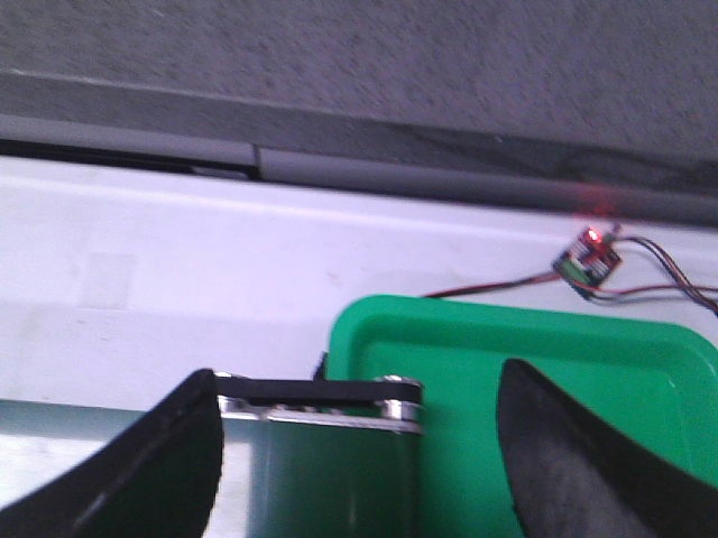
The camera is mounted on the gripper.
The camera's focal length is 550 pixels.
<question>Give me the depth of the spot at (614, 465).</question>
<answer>0.074 meters</answer>
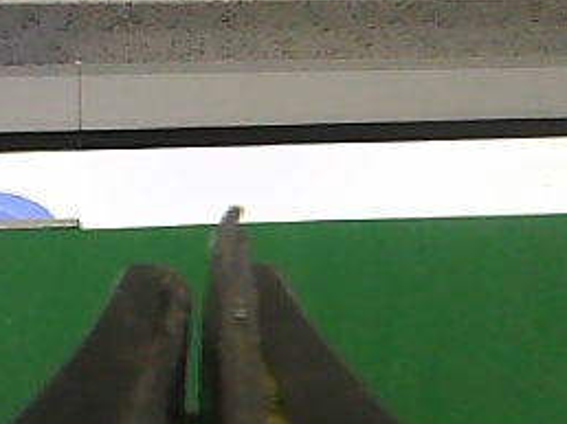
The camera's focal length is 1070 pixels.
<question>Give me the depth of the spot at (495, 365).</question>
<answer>0.388 meters</answer>
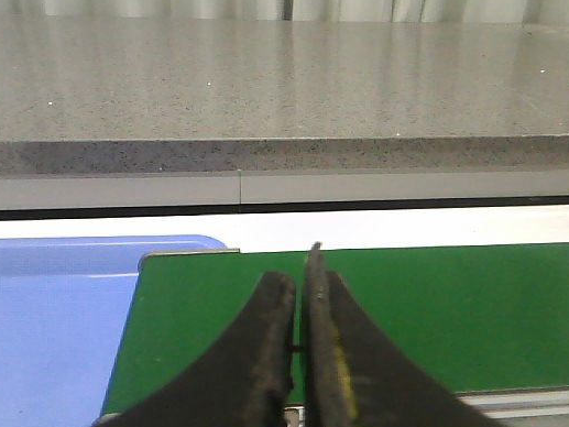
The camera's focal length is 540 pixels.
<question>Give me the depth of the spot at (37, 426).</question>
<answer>0.385 meters</answer>
